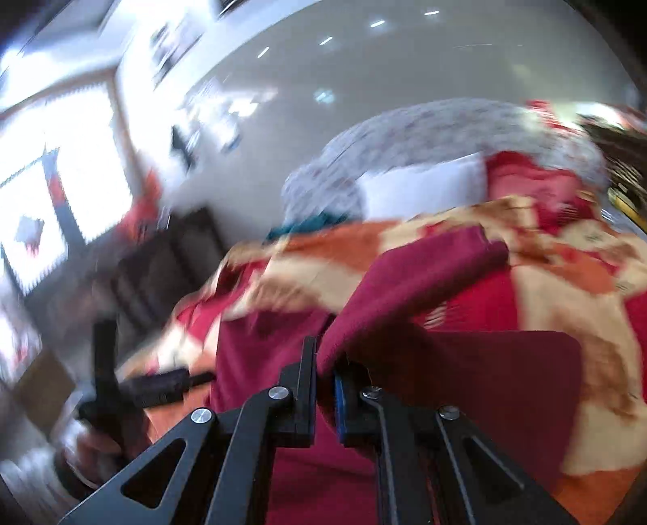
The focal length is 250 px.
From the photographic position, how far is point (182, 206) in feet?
6.27

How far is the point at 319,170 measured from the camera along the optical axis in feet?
3.05

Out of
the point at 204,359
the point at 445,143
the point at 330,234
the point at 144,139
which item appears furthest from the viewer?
the point at 144,139

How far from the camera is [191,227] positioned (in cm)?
166.1

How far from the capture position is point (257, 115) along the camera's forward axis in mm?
1182

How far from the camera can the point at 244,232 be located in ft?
5.76

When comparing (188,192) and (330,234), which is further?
(188,192)

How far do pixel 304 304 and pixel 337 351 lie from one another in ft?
1.05

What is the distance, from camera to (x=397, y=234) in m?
0.46

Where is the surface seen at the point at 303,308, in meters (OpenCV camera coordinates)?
(-0.024, 0.046, 0.378)

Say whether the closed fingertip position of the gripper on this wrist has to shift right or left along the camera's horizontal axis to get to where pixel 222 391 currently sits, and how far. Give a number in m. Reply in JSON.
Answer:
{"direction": "left", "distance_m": 0.135}

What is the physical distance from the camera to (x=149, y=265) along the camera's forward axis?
138.2 centimetres

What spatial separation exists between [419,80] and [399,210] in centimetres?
67.9

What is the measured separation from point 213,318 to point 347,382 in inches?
17.45

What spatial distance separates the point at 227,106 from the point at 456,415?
5.643 feet

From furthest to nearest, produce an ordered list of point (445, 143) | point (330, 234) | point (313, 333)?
point (445, 143)
point (330, 234)
point (313, 333)

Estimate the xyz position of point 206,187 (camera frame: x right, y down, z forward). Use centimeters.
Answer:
(-86.2, -69.6, 167.0)

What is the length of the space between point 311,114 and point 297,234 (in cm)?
73.0

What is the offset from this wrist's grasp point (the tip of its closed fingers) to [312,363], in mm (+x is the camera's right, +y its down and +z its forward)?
(-4, 0, -28)

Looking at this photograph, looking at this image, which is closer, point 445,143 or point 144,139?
point 445,143

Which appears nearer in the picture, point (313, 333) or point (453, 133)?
point (313, 333)

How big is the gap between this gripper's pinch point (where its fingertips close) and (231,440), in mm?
78

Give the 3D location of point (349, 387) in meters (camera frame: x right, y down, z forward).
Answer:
(0.011, 0.040, 0.085)

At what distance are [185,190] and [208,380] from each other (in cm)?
203.3

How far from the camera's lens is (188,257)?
2.23m

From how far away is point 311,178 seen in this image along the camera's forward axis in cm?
94.7

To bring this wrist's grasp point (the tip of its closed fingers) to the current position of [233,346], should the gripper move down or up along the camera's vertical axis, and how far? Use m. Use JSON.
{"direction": "down", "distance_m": 0.063}
